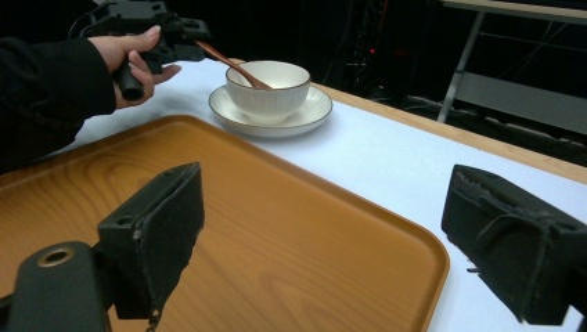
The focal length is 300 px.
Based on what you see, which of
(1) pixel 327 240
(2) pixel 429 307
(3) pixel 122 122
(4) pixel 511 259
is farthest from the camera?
(3) pixel 122 122

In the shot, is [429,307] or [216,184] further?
[216,184]

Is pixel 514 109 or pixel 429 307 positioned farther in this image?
pixel 514 109

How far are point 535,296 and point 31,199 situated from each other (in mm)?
367

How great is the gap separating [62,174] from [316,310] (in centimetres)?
29.1

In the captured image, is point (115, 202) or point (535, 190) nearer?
point (115, 202)

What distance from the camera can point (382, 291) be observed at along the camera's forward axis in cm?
22.7

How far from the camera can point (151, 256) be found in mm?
67

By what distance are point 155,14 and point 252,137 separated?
18.8 cm

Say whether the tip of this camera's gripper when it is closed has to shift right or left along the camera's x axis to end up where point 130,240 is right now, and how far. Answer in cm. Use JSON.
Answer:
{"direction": "left", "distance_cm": 4.2}

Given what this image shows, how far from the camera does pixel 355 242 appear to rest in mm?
264

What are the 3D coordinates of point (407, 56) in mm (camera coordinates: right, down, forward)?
(646, -618, 1689)

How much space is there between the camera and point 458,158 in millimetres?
398

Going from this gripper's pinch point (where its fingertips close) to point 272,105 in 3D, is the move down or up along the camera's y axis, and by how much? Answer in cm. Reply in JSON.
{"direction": "up", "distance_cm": 8.2}

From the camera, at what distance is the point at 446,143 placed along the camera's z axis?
0.431 meters

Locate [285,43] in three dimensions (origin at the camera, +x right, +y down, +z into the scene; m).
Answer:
(-0.041, -0.713, 1.753)

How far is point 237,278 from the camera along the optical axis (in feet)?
0.748

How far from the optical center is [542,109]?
142.8 centimetres

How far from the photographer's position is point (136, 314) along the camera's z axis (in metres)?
0.069

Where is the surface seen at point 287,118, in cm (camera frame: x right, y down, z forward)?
(-0.8, -6.7, 42.6)

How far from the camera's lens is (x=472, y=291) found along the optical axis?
234 mm

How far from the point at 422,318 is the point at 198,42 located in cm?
40.3

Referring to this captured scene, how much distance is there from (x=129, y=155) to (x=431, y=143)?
0.396 meters

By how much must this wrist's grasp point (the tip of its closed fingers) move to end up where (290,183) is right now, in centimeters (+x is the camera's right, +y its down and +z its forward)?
(-1.2, 1.3, 21.5)

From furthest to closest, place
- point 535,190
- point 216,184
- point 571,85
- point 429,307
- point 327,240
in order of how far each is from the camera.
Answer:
point 571,85 → point 535,190 → point 216,184 → point 327,240 → point 429,307

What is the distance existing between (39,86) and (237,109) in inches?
8.66

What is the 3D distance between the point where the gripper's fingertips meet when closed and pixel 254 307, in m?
0.140
